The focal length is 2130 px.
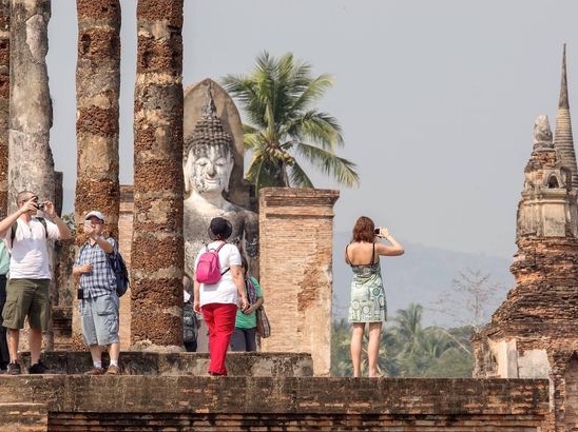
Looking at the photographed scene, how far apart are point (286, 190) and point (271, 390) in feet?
68.9

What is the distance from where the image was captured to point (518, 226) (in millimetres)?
45958

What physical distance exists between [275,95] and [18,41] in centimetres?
2309

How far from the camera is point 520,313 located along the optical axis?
44403 mm

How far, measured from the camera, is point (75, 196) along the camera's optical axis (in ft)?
72.3

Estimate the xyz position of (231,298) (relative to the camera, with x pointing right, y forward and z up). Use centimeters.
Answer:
(-45, 1658, -64)

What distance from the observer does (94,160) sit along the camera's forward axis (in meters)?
22.1

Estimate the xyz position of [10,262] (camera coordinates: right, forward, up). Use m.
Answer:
(-2.21, 16.90, -0.37)

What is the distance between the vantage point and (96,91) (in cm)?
2209

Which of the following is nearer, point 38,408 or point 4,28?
point 38,408

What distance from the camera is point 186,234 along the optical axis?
3660 cm

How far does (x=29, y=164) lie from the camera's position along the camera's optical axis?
22.7m

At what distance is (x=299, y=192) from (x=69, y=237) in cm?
1986

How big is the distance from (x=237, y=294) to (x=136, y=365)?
9.19 feet

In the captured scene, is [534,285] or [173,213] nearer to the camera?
[173,213]

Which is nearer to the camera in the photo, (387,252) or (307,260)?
(387,252)

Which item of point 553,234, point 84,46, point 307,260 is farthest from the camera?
point 553,234

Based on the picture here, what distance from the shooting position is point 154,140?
22.1m

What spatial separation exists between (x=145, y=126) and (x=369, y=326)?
5235 millimetres

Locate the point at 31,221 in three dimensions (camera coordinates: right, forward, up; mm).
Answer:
(-2023, 16755, -46)

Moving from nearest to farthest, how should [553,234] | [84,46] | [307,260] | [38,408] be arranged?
[38,408] → [84,46] → [307,260] → [553,234]

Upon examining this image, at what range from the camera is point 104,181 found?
869 inches

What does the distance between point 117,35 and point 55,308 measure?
3.23 m
